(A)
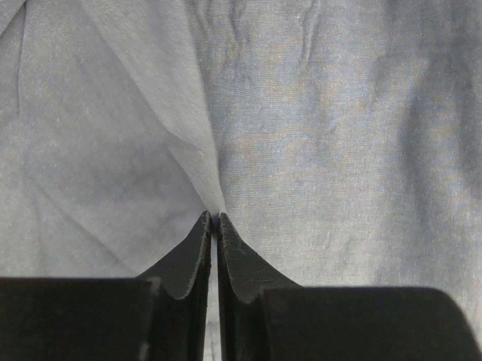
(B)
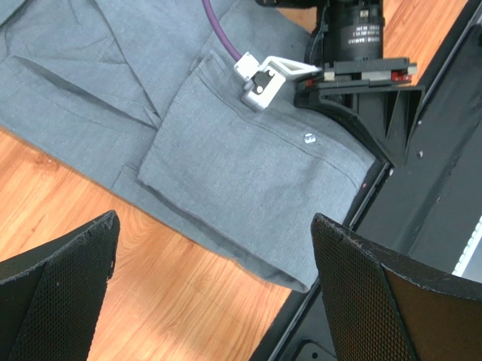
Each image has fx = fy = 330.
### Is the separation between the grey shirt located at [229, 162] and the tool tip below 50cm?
Yep

